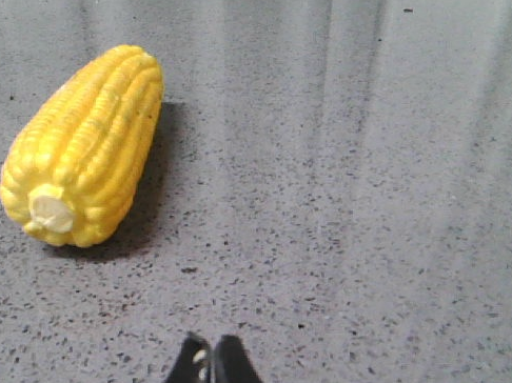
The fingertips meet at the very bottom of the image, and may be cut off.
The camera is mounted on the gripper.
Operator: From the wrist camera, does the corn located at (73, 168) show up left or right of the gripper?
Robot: left
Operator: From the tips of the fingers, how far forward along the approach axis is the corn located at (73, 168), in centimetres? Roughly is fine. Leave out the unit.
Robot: 8
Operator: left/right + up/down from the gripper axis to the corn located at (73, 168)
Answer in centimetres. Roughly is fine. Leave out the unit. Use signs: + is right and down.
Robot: [-5, -3]
